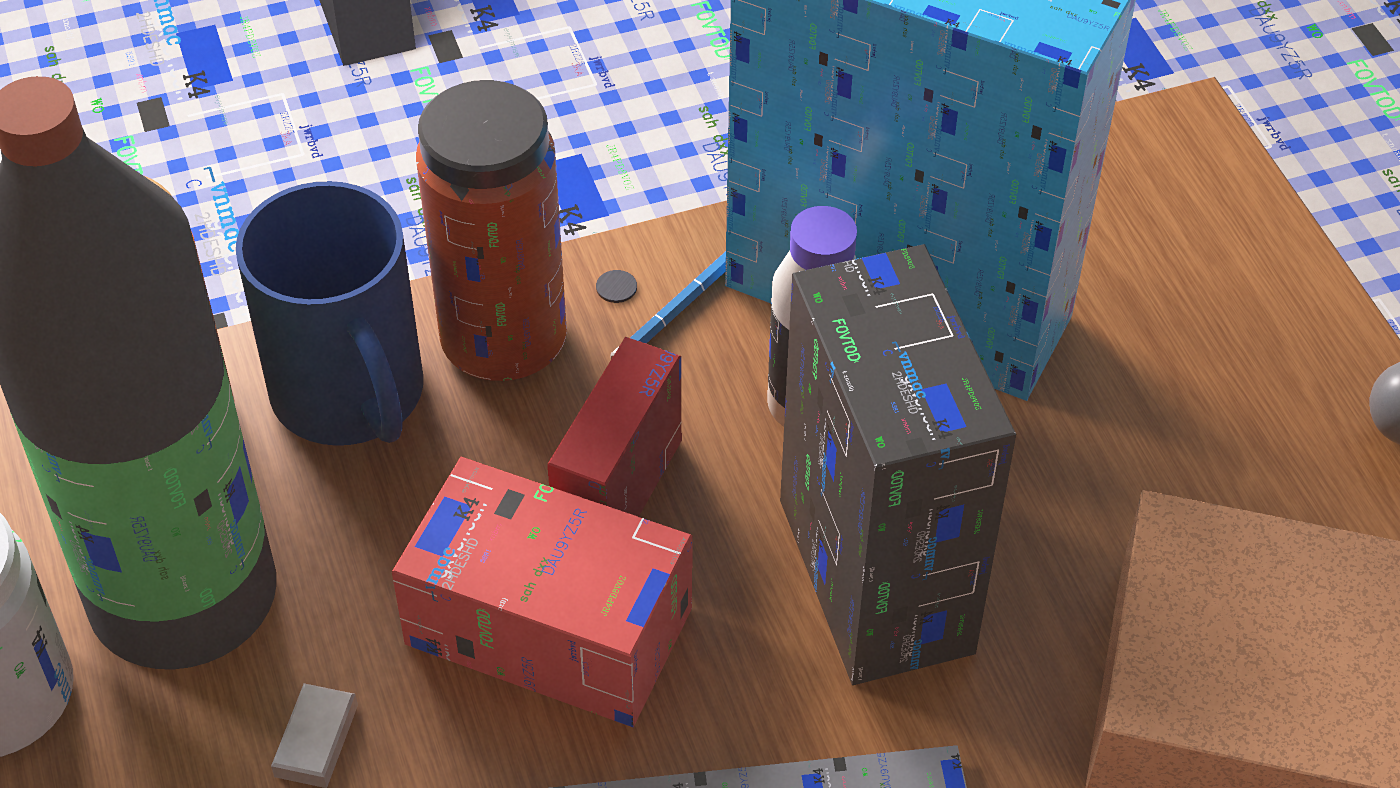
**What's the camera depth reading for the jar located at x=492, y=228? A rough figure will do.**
105 cm.

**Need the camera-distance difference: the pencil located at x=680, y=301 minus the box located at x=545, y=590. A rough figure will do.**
Around 17 cm deeper.

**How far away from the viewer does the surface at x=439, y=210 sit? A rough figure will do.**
105 cm.

